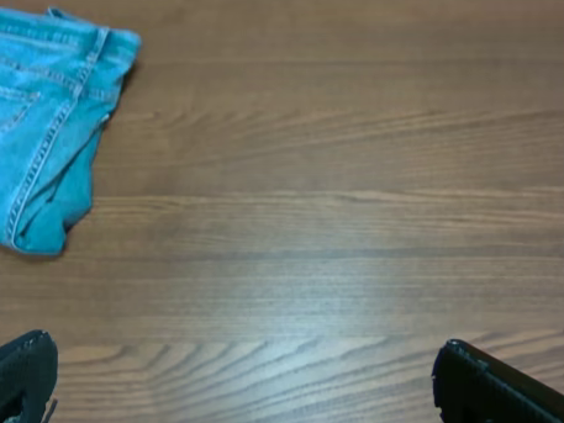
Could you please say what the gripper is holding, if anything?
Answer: Nothing, it's empty.
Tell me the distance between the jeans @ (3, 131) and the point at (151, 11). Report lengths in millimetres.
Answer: Approx. 291 mm.
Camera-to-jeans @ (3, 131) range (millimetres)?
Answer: Approx. 406 mm.
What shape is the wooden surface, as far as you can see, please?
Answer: Flat
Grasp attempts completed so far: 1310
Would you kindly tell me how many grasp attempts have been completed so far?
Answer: So far, 1310 grasp attempts have been completed.
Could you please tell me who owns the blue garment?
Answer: I can't tell from the photo who owns it.
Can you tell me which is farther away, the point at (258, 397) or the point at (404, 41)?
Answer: The point at (404, 41).
